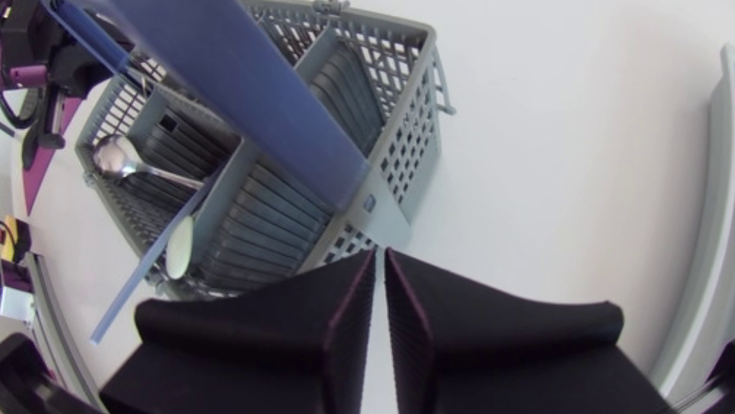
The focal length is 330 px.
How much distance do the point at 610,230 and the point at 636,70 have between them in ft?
0.503

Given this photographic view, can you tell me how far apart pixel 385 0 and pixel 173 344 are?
34.2cm

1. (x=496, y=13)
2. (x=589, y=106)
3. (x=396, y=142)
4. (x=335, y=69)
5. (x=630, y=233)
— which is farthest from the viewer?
(x=496, y=13)

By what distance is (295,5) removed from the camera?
0.480ft

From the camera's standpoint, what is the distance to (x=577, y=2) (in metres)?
0.236

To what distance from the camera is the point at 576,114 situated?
210mm

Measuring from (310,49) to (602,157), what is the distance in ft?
0.687

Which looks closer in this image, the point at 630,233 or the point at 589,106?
the point at 630,233

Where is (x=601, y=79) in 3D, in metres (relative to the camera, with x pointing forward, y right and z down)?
(0.211, 0.194, -0.100)

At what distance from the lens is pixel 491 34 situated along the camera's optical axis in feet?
0.816

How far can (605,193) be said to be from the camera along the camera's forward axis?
0.621 ft

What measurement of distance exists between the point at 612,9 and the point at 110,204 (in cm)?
44.9

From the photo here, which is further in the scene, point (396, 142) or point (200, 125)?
point (200, 125)

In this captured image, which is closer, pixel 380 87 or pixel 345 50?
pixel 345 50

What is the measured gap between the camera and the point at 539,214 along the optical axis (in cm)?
20.0

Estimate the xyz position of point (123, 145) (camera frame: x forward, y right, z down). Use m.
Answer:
(0.169, -0.158, -0.034)

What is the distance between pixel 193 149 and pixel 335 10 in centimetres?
14.0

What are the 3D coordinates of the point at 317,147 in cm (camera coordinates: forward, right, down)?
(8.6, -1.3, -1.6)

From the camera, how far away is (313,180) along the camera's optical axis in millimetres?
91

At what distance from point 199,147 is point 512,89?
9.36 inches

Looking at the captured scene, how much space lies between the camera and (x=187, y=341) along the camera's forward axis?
0.048 metres

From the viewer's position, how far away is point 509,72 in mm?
234

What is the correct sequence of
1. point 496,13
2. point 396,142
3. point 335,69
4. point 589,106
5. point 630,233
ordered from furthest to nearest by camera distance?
point 496,13 → point 589,106 → point 630,233 → point 335,69 → point 396,142
